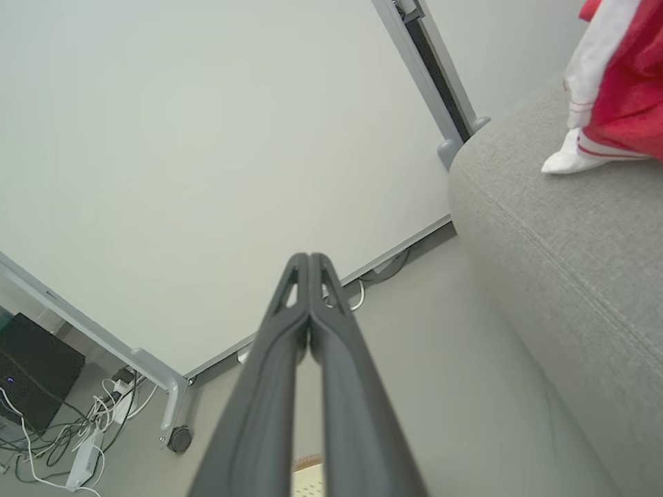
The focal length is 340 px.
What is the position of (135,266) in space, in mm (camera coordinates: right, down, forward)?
(-481, 43, 796)

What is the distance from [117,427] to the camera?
46.39 inches

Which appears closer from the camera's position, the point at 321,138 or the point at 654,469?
the point at 654,469

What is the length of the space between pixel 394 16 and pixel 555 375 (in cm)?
61.4

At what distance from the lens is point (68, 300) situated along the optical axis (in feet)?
2.713

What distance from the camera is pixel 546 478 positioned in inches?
17.44

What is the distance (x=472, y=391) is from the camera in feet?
1.906

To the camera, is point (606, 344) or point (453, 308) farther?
point (453, 308)

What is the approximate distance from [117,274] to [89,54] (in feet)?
1.597

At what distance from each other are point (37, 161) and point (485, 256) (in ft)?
2.770

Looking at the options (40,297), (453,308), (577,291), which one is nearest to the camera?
(577,291)

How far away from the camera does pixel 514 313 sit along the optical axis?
1.211 ft

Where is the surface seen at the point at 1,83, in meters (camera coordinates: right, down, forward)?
(-0.621, -0.311, 0.571)

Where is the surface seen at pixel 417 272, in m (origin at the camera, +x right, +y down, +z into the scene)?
(0.214, 0.060, 0.867)

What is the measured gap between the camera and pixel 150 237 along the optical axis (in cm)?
76.3

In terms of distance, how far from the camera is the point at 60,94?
59.5 centimetres

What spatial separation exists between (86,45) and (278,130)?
37.1cm

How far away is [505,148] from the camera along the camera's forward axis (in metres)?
0.383

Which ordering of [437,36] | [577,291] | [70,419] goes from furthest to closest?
[70,419], [437,36], [577,291]

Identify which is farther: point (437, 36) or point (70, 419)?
point (70, 419)

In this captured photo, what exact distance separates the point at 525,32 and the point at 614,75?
1.831ft

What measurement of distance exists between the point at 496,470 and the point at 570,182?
1.374 feet

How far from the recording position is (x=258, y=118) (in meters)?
0.661
